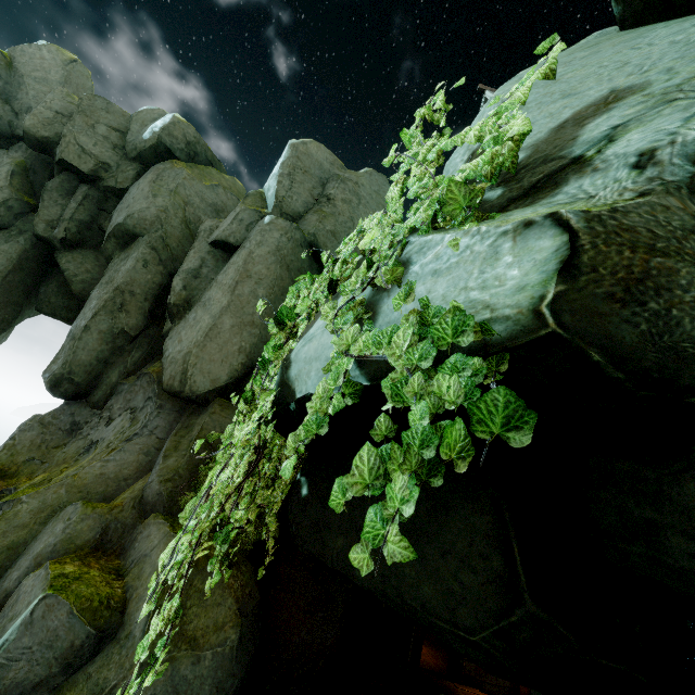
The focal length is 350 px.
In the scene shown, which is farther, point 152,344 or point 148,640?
point 152,344

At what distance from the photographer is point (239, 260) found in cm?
829

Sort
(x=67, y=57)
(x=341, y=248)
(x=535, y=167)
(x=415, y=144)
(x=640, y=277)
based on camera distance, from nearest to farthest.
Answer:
(x=640, y=277) < (x=535, y=167) < (x=415, y=144) < (x=341, y=248) < (x=67, y=57)

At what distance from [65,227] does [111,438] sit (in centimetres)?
755

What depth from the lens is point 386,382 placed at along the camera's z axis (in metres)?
1.62

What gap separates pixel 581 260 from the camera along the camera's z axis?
117 cm

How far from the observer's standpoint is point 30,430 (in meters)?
8.52

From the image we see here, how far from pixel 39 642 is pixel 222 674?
6.76 ft

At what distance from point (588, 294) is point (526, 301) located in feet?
0.61

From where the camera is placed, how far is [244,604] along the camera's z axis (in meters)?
4.50

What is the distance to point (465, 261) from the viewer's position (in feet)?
5.16

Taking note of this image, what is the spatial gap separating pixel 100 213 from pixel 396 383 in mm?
13829

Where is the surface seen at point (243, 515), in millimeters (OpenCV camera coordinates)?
(-1376, 2225, 4609)

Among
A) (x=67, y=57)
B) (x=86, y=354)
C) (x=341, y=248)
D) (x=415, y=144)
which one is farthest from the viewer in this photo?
(x=67, y=57)

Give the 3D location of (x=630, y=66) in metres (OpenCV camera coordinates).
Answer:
(1.70, -1.69, 2.09)

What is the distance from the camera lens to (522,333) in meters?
1.29

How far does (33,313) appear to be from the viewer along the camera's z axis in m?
12.6

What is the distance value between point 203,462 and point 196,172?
986cm

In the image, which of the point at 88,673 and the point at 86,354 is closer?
the point at 88,673

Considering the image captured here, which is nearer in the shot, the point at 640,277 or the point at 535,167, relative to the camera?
the point at 640,277

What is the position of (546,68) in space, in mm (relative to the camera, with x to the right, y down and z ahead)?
(1210, -1691, 2109)

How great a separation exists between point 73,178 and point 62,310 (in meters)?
4.44

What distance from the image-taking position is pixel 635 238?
1.21 meters
